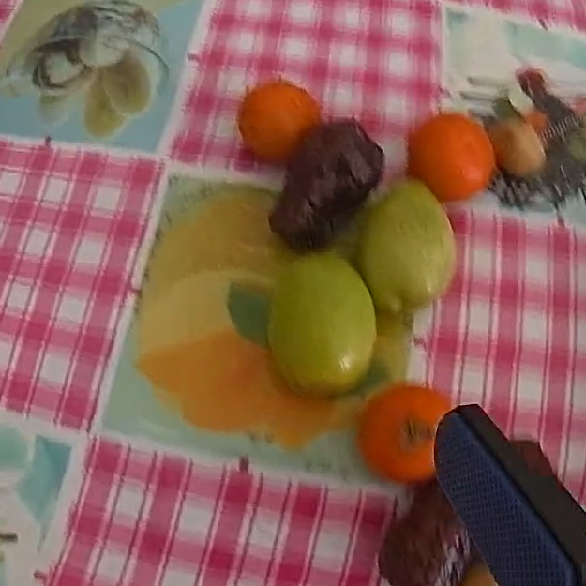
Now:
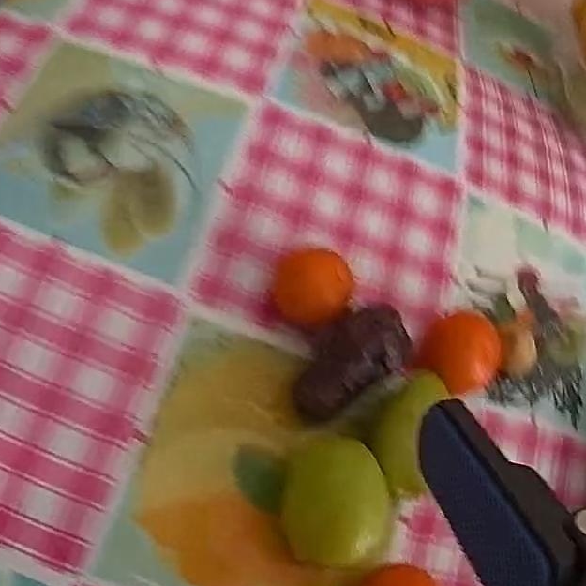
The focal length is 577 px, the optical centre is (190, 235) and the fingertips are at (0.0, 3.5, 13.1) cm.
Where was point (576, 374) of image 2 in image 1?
out of view
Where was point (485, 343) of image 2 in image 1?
[472, 142]
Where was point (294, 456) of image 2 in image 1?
[282, 283]
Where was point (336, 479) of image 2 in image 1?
[310, 294]
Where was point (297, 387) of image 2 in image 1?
[275, 217]
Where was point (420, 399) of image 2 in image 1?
[402, 204]
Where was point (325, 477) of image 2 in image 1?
[301, 295]
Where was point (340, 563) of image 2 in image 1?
[330, 383]
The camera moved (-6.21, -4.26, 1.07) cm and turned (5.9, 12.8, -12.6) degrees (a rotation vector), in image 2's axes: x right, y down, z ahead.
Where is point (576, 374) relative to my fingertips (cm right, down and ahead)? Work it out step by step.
In image 1: out of view, so can't triangulate
Estimated depth: about 25.9 cm
Right of the camera: about 21.2 cm
Down from the camera: about 7.6 cm
From the fingertips = (right, down, depth) - fingertips = (21.2, 7.6, 25.9) - (0.0, 3.5, 13.1) = (21.2, 4.1, 12.8) cm
Between the fingers? no
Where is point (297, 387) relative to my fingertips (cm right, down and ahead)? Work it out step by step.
In image 1: (275, 217)
Lens distortion: small
With the camera's turn undone = (275, 217) rotated by (-5.9, -12.8, 12.6) degrees = (142, 281)
Disparity in x = 142 - 297 = -155 px
Pixels from centre = 142 - 190 = -48 px
Depth = (focal length * move right - pixels from centre * move ahead) / disparity = (577 * (-6.21) - (-48) * 1.07) / (-155) = (-3583.17 - (-51.36)) / (-155) = -3531.81 / (-155) = 22.8 cm
Right of the camera: about 4.4 cm
Down from the camera: about 6.2 cm
From the fingertips = (right, down, depth) - fingertips = (4.4, 6.2, 22.8) - (0.0, 3.5, 13.1) = (4.4, 2.7, 9.7) cm
Between the fingers? no
